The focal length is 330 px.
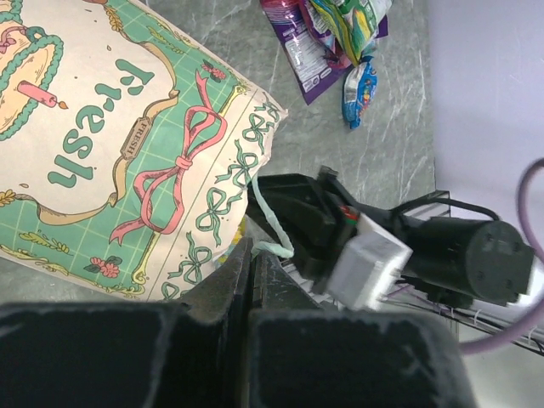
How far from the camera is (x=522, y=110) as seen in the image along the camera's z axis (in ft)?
2.129

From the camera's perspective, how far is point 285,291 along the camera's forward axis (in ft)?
0.280

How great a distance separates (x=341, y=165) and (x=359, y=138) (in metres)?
0.069

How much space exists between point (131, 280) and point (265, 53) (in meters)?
0.379

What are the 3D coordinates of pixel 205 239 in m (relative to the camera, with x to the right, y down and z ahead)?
(-0.039, 0.019, 0.198)

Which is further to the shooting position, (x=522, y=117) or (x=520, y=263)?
(x=522, y=117)

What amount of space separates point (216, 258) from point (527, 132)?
2.384 ft

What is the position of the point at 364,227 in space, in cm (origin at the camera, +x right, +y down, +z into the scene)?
(7.0, 1.6, 25.1)

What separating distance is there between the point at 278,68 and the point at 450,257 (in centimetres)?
36.0

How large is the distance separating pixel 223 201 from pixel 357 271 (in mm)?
90

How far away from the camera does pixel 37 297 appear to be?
1.087 ft

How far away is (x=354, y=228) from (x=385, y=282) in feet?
0.182

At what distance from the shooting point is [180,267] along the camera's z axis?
196mm

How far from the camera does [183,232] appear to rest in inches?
7.71

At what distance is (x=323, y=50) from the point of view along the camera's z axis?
489mm

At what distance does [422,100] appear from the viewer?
0.709 metres

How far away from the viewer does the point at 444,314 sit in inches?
33.44

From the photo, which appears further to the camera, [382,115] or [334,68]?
[382,115]

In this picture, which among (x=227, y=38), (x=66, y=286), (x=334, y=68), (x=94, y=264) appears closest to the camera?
(x=94, y=264)

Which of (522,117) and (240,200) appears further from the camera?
(522,117)

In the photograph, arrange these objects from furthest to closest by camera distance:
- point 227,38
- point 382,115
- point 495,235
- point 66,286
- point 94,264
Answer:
point 382,115 → point 227,38 → point 66,286 → point 495,235 → point 94,264

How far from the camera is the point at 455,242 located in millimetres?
232

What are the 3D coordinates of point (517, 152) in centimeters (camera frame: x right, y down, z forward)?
(50.4, -11.0, 67.4)
